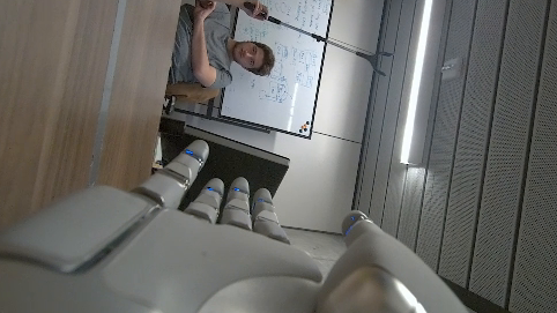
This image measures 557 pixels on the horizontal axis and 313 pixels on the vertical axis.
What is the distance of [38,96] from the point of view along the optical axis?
18.4 cm

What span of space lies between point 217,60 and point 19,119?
61.56 inches

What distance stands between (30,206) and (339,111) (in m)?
2.568

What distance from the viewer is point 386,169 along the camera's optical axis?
223.8cm

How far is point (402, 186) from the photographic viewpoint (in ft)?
6.586

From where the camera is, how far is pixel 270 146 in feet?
7.983

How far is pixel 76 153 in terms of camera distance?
0.243 metres

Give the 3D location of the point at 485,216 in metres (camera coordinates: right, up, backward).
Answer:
(1.142, -0.306, -1.347)

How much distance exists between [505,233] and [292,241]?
4.371ft

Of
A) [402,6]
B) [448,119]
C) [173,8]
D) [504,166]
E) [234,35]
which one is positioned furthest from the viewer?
[402,6]

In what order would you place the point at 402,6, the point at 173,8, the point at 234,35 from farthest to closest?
the point at 402,6 → the point at 234,35 → the point at 173,8

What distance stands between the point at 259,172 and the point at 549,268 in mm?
1327

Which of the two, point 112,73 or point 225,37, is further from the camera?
point 225,37

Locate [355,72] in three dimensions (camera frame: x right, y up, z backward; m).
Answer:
(0.798, 0.799, -2.623)

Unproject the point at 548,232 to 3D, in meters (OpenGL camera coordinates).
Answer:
(1.199, -0.313, -1.073)

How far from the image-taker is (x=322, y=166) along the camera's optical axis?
2.568 meters

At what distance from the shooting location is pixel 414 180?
1895 millimetres

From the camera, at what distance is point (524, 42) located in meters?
1.306

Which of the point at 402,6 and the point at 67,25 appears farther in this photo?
the point at 402,6

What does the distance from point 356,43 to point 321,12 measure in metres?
0.573

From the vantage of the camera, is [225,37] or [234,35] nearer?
[225,37]

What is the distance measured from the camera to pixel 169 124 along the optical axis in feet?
2.015

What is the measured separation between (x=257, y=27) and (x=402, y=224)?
186.6cm
